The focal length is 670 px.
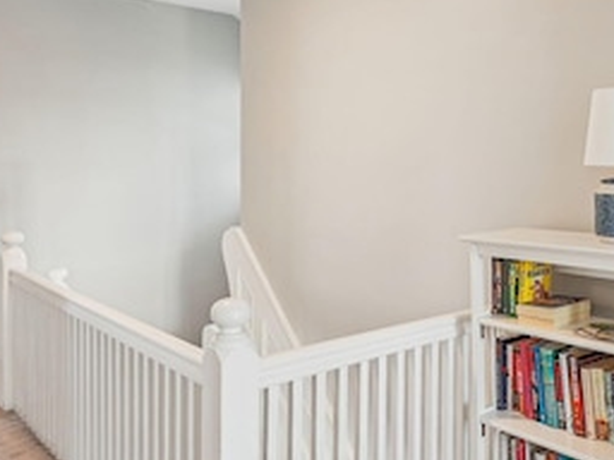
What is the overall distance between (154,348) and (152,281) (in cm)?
305

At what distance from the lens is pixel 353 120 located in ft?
9.71

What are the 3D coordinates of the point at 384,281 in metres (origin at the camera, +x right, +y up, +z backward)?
(0.35, -0.21, -2.84)

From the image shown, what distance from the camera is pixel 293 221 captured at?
3.41 meters

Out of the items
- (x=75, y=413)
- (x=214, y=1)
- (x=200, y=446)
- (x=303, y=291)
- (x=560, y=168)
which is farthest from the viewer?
(x=214, y=1)

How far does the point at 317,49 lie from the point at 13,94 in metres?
2.13

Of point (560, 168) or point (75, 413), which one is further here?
point (75, 413)

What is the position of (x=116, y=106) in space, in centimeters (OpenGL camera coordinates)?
(-121, 83, -470)

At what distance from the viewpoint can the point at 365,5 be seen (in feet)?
9.31

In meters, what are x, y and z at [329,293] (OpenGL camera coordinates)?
(0.13, -0.29, -3.17)

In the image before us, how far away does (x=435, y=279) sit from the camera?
260 centimetres

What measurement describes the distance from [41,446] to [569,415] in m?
2.13

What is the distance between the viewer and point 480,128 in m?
2.34

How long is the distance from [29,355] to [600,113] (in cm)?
256

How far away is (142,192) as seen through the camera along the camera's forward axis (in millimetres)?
4869

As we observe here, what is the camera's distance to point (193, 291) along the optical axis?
201 inches

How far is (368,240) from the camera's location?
292cm

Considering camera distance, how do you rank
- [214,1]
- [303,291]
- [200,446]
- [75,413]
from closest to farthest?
[200,446] < [75,413] < [303,291] < [214,1]

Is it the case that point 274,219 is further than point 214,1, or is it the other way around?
point 214,1

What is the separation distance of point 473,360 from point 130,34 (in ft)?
11.8

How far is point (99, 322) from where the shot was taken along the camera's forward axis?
91.3 inches

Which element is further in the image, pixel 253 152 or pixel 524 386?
pixel 253 152

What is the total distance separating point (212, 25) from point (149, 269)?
1795 mm
